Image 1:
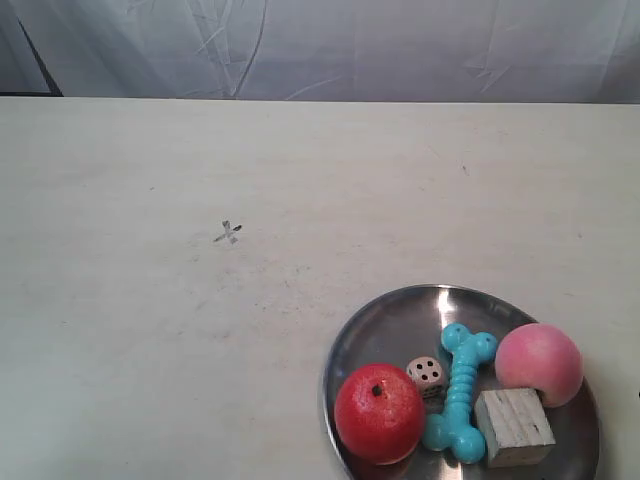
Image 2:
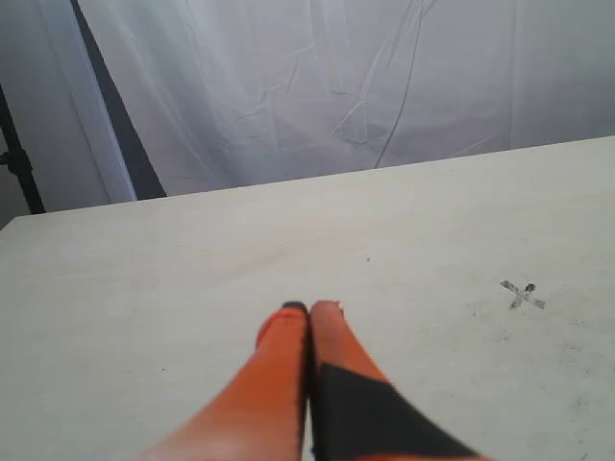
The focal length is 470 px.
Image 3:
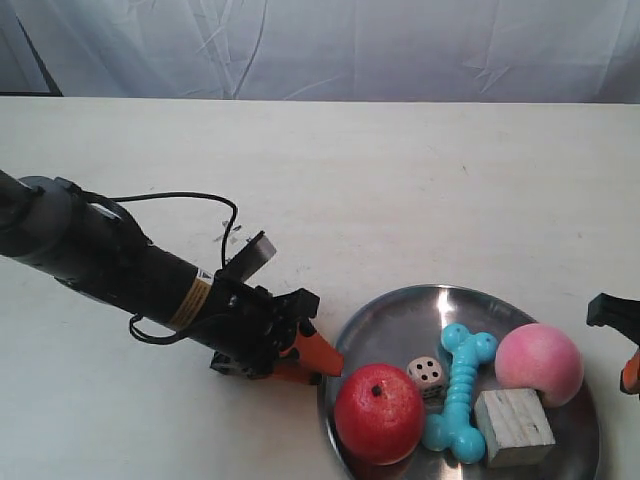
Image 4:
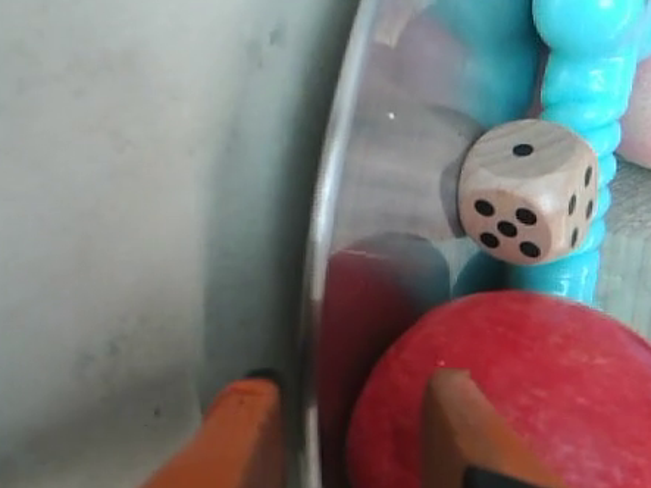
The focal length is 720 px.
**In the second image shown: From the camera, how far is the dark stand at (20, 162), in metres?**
0.772 m

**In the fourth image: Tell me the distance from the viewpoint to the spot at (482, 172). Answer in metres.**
0.187 m

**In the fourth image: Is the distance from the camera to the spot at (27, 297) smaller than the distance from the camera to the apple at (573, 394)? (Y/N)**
Y

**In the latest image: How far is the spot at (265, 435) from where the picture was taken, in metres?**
0.095 m

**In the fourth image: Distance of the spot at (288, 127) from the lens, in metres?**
0.134 m

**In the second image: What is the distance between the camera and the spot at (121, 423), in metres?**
0.350 m

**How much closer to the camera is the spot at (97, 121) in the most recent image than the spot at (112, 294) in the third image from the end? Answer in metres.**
0.399 m

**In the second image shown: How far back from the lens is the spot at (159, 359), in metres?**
0.403 m

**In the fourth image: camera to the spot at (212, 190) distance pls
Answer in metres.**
0.121 m

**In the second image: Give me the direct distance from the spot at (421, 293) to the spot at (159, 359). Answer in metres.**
0.237 m

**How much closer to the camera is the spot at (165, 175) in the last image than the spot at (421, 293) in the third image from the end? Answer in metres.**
0.322 m

